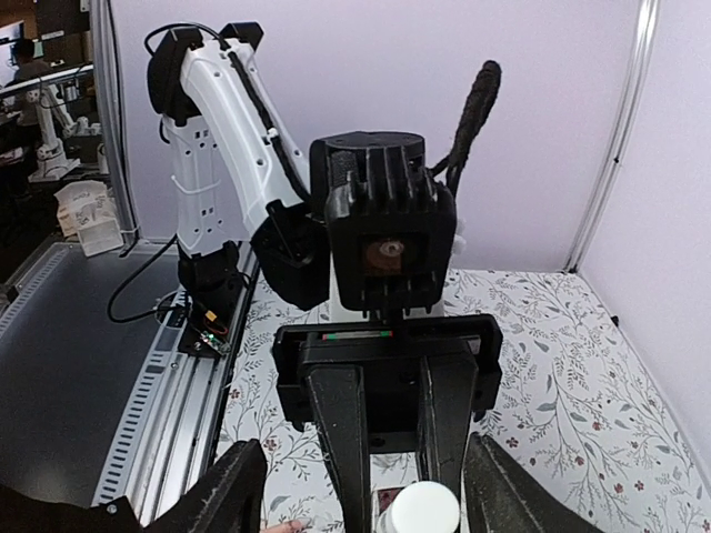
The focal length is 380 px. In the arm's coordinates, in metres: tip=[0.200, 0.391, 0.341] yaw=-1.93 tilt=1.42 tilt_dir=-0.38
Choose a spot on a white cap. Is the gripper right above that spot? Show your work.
White cap: pixel (426, 508)
Spot straight below the gripper: (354, 492)
Gap right in the picture ≈ 0.013 m
Gap up in the picture ≈ -0.018 m
Picture right, in the arm's axes = (cos(yaw), sin(yaw)) = (cos(-1.93), sin(-1.93)) = (-0.352, -0.936)
Picture up, in the arm's axes = (-sin(yaw), cos(yaw)) = (0.936, -0.352)
Move = gap right × picture right + gap up × picture up = 0.013 × (-0.352, -0.936) + (-0.018) × (0.936, -0.352) = (-0.021, -0.006) m
Target = tip + move = (0.200, 0.391) + (-0.021, -0.006) = (0.179, 0.385) m
Length of the move = √((-0.021)² + (-0.006)²) = 0.022 m
Lined up (within 0.02 m)? 0.022 ≥ 0.02, so no
